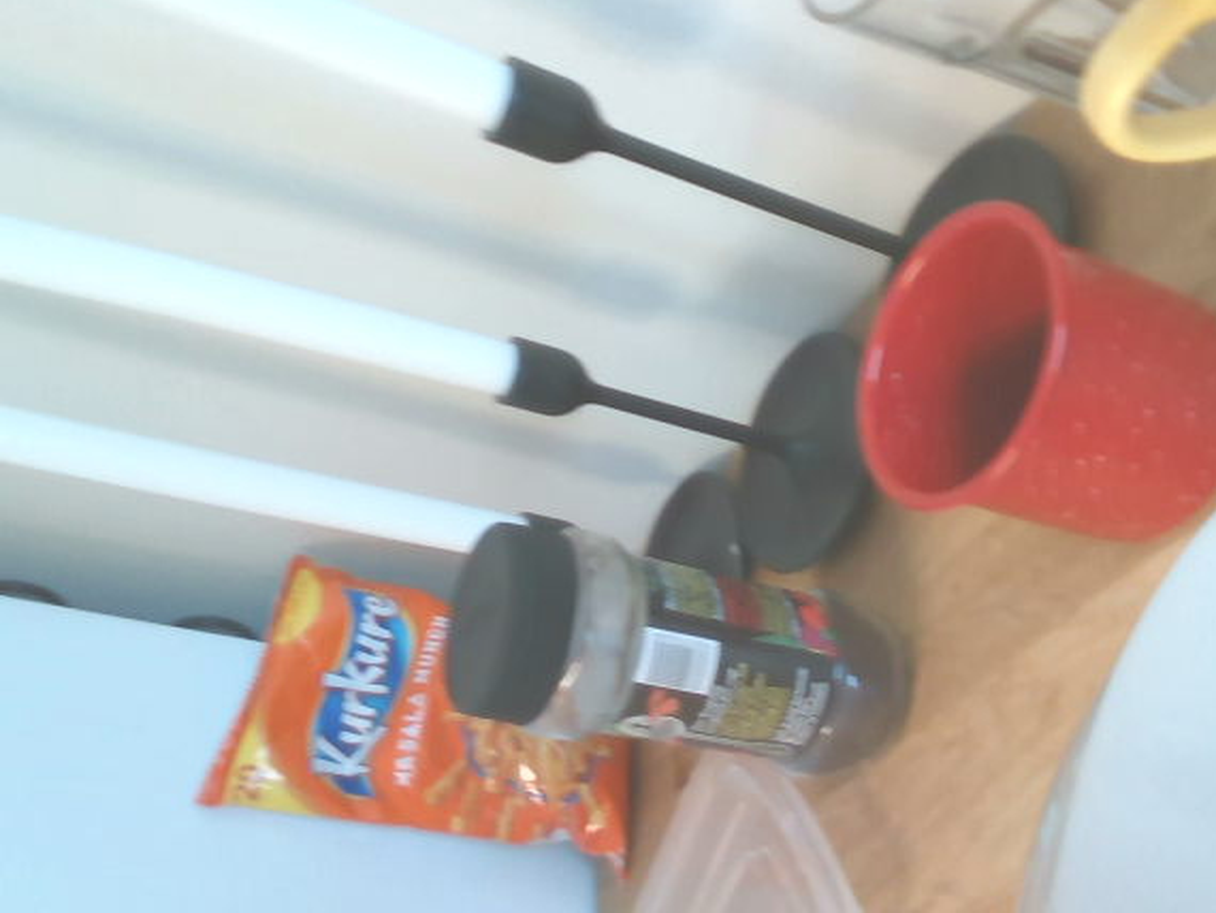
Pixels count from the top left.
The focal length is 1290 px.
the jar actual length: 158 mm.
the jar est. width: 55 mm.
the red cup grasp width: 70 mm.
